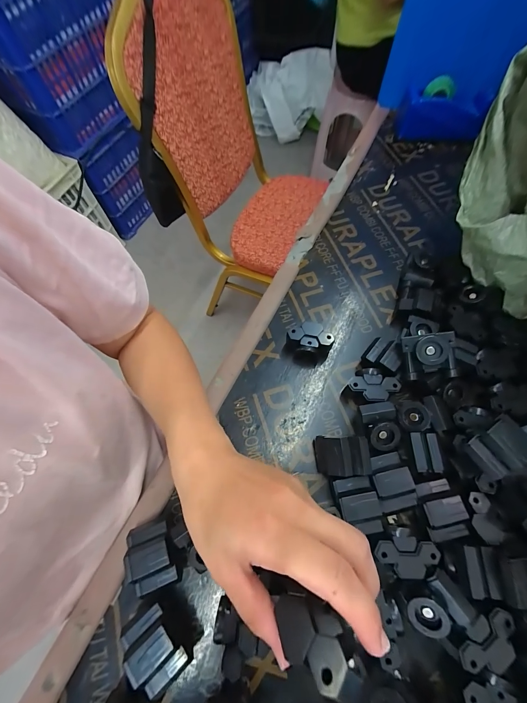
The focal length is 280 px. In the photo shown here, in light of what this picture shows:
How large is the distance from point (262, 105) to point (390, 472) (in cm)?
211.9

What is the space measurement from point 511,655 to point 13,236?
476mm

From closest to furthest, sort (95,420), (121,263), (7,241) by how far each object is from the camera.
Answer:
(7,241) < (95,420) < (121,263)

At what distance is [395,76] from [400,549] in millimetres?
813

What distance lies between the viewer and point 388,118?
1.949ft

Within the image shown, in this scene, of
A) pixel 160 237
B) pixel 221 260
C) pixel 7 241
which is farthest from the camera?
pixel 160 237

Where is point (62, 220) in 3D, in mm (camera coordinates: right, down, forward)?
(-141, -92, 197)

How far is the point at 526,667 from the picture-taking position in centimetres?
22.5

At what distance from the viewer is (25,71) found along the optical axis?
2.879 feet

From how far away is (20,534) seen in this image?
0.619ft

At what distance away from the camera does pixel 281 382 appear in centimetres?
36.7

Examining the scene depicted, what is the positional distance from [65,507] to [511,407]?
44.0 centimetres

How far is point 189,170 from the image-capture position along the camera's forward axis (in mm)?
720

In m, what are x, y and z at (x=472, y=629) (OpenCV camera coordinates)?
(0.178, 0.237, 0.240)

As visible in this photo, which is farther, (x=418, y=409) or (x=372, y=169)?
(x=372, y=169)

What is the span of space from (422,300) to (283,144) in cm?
204.3

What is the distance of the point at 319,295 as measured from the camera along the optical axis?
1.374ft

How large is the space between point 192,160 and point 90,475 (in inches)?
30.19

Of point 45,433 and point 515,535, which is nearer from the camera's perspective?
point 45,433

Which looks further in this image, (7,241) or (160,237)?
(160,237)

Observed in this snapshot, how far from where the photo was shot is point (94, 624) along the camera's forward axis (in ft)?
0.887

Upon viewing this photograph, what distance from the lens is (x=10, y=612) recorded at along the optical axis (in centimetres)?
19.9

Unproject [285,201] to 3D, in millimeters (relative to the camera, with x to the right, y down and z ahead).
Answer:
(72, -499, 933)
